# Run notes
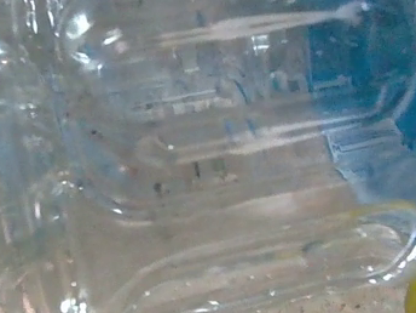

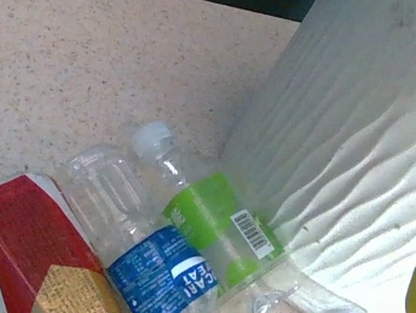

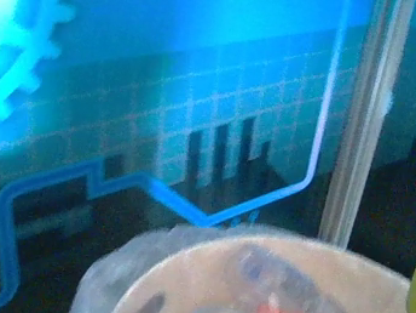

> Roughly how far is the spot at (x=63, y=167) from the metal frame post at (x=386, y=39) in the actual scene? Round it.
Around 48cm.
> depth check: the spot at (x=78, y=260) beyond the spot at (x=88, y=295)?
Yes.
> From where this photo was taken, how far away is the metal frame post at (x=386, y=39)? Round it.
Around 67cm.
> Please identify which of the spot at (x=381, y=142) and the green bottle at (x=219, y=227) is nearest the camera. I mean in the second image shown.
The spot at (x=381, y=142).
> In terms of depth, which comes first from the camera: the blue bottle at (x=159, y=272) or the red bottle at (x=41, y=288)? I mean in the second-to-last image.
The red bottle.
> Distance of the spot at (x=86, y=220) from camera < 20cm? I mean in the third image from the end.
Yes.
